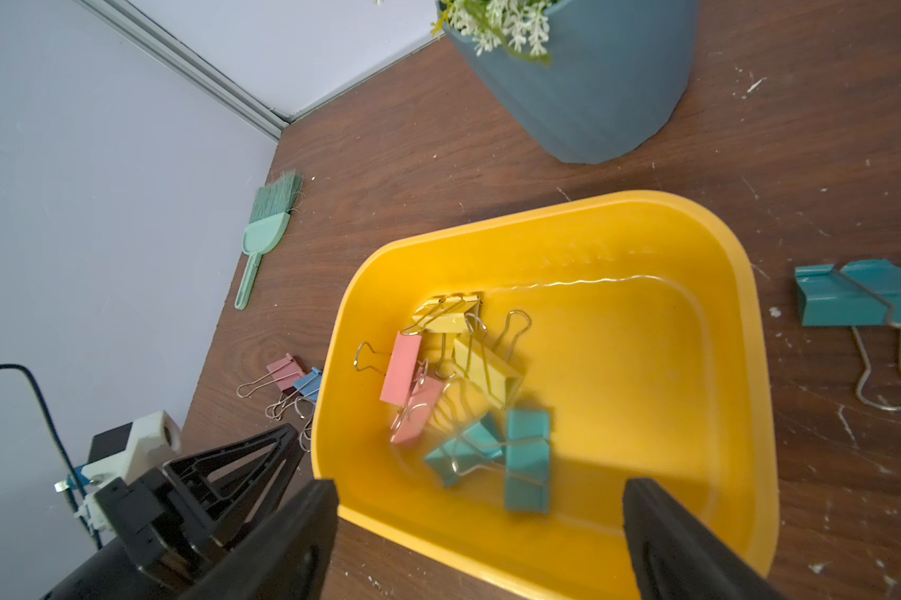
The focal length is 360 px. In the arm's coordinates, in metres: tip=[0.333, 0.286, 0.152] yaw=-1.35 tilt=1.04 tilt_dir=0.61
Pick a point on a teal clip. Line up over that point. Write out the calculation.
Teal clip: at (875, 298)
Going straight down, the gripper lands at: (597, 496)
Error right in the image ≈ 0.130 m
Error up in the image ≈ 0.071 m
Image right, in the arm's axes = (cos(yaw), sin(yaw)) = (cos(-1.35), sin(-1.35)) = (0.219, -0.976)
Image up, in the arm's axes = (-sin(yaw), cos(yaw)) = (0.976, 0.219)
Move = error right * image right + error up * image up = 0.130 * (0.219, -0.976) + 0.071 * (0.976, 0.219) = (0.098, -0.111) m
Target = tip + move = (0.333, 0.286) + (0.098, -0.111) = (0.431, 0.175) m
Length of the move = sqrt(0.098^2 + (-0.111)^2) = 0.148 m
Lined up before the move (within 0.02 m)? 0.148 >= 0.02, so no
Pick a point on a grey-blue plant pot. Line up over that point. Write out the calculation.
Grey-blue plant pot: at (589, 88)
Going straight down, the gripper lands at: (597, 496)
Error right in the image ≈ 0.044 m (as if seen from straight overhead; perspective puts the point's pixel left of the landing spot)
Error up in the image ≈ 0.179 m
Image right, in the arm's axes = (cos(yaw), sin(yaw)) = (cos(-1.35), sin(-1.35)) = (0.219, -0.976)
Image up, in the arm's axes = (-sin(yaw), cos(yaw)) = (0.976, 0.219)
Move = error right * image right + error up * image up = 0.044 * (0.219, -0.976) + 0.179 * (0.976, 0.219) = (0.184, -0.004) m
Target = tip + move = (0.333, 0.286) + (0.184, -0.004) = (0.517, 0.282) m
Length of the move = sqrt(0.184^2 + (-0.004)^2) = 0.184 m
Lined up before the move (within 0.02 m)? 0.184 >= 0.02, so no
